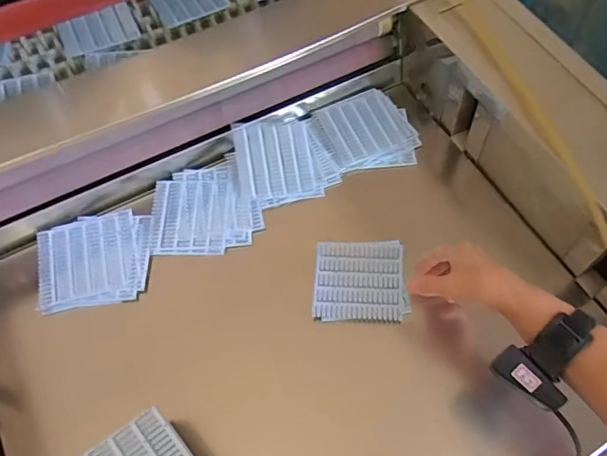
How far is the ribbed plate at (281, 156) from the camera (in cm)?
64.9
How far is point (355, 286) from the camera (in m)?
0.58
